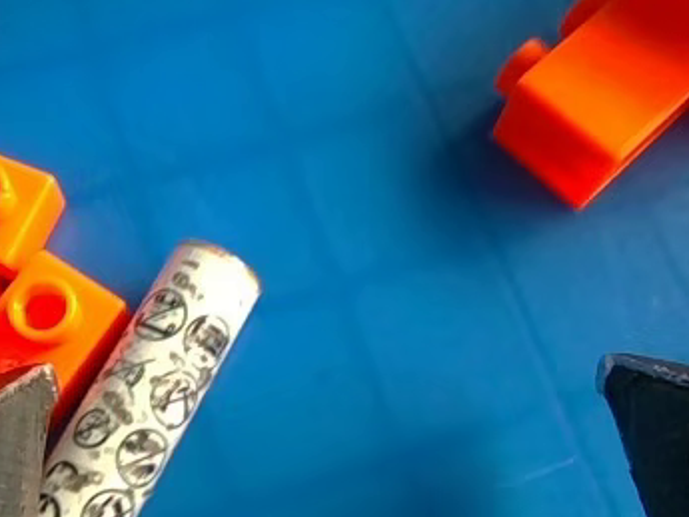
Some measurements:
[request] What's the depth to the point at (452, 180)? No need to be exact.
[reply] Approximately 137 mm
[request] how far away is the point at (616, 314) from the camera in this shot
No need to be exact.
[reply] Approximately 130 mm
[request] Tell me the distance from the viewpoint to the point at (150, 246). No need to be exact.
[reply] Approximately 125 mm
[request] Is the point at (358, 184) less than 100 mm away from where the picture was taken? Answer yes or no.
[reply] No
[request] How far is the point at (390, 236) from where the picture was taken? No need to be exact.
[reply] Approximately 131 mm
